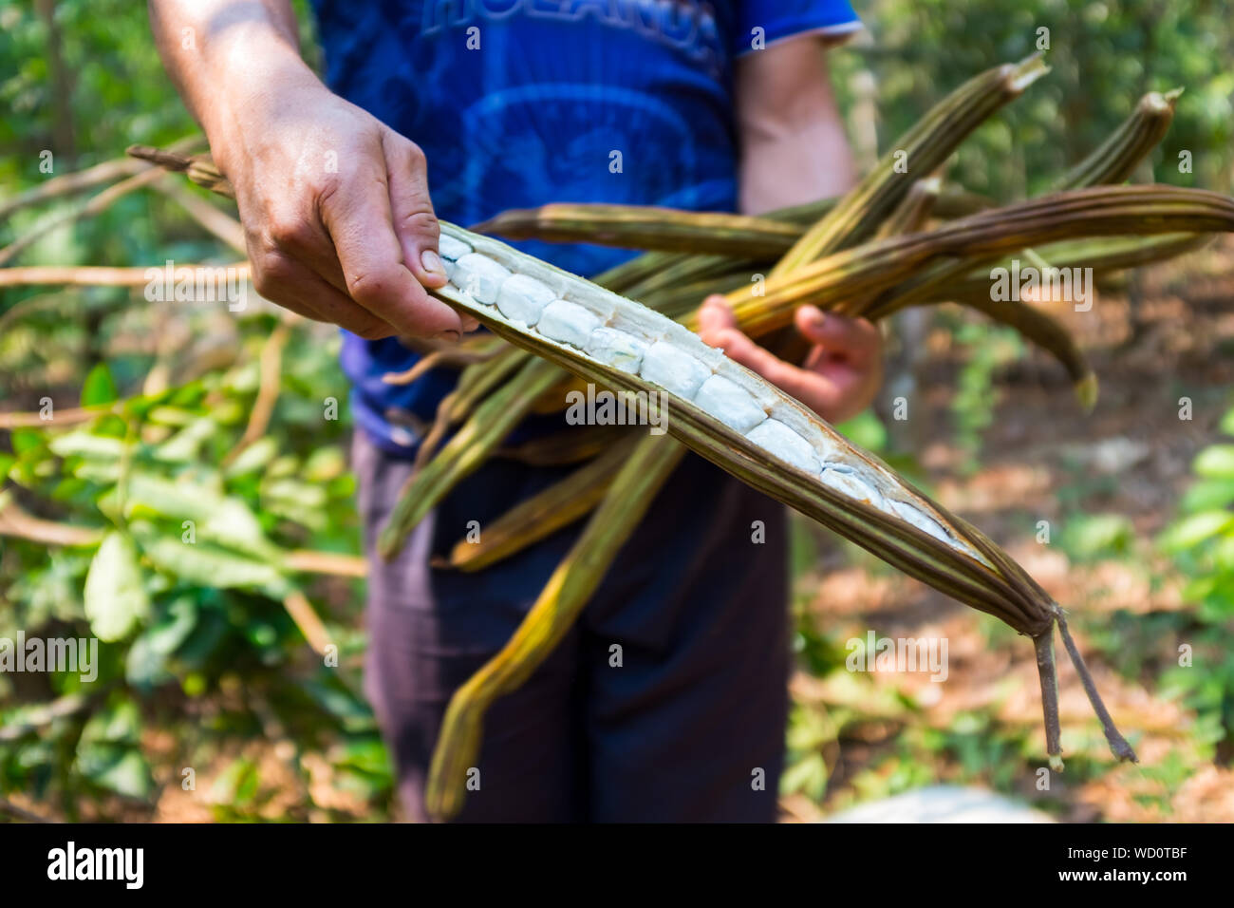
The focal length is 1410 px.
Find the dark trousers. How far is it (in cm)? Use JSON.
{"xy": [579, 694], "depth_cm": 138.9}
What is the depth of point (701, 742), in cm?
136.6
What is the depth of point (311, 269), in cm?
93.0
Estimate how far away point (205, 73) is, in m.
0.980
